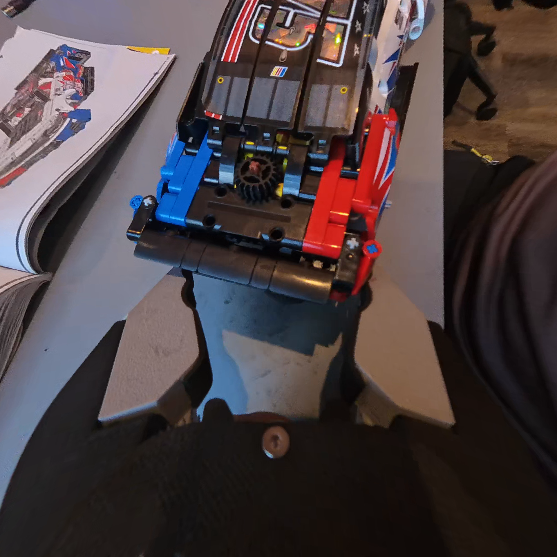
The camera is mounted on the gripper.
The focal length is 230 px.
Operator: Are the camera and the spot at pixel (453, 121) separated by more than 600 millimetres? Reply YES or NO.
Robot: YES
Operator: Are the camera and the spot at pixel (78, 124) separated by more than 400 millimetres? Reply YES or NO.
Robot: NO
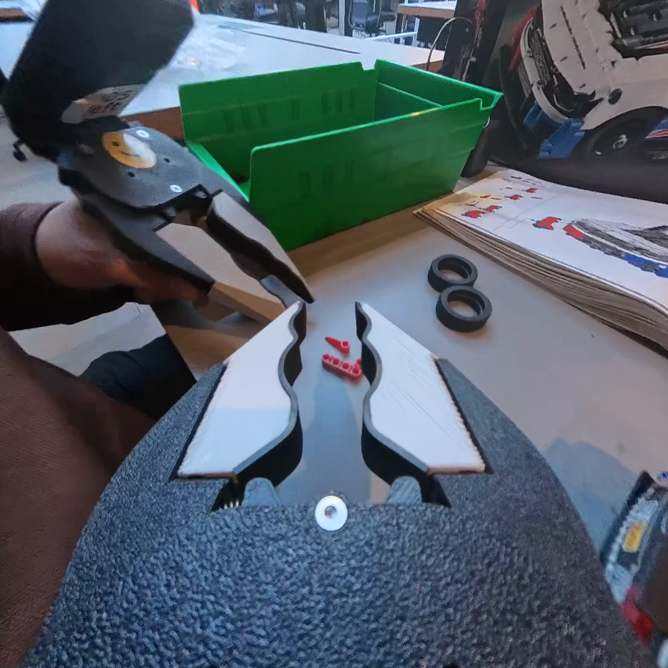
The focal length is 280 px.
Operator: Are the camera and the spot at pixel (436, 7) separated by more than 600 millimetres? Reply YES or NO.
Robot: YES
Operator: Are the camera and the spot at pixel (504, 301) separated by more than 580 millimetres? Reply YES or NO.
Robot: NO
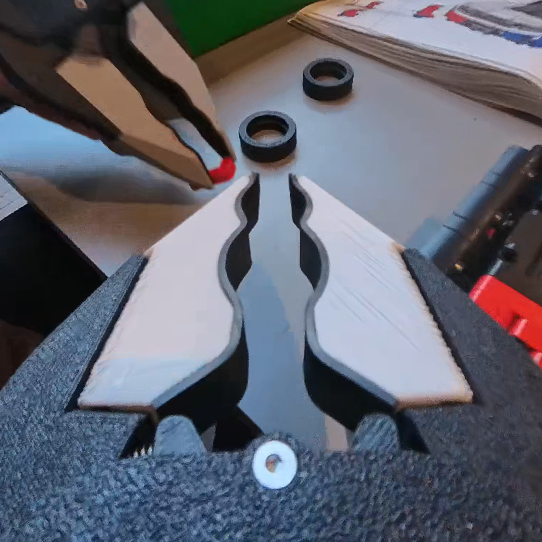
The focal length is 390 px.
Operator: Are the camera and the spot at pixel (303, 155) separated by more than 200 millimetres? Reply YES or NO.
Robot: YES
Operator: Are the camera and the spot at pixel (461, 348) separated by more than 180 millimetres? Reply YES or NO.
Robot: NO
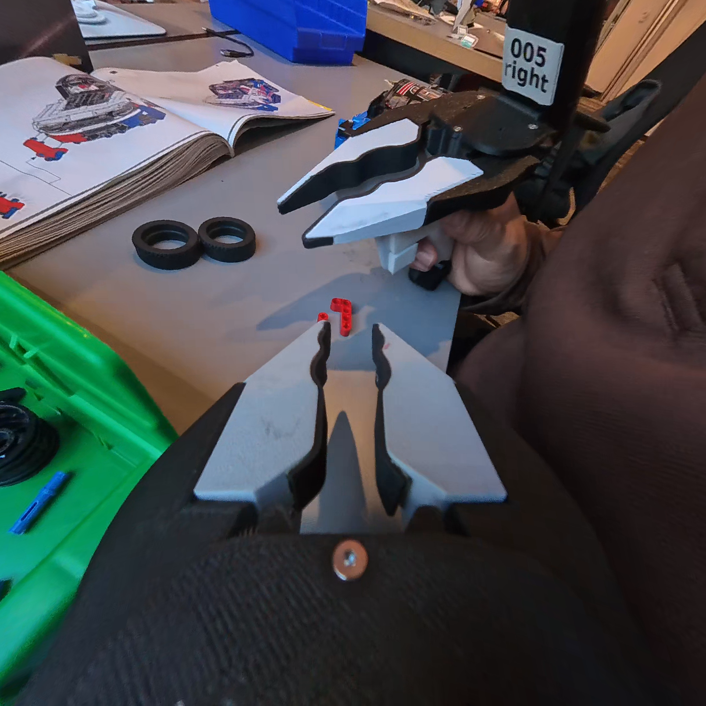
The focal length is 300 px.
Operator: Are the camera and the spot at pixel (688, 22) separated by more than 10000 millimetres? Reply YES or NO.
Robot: NO
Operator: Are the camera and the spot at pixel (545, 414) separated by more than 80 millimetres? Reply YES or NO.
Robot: YES
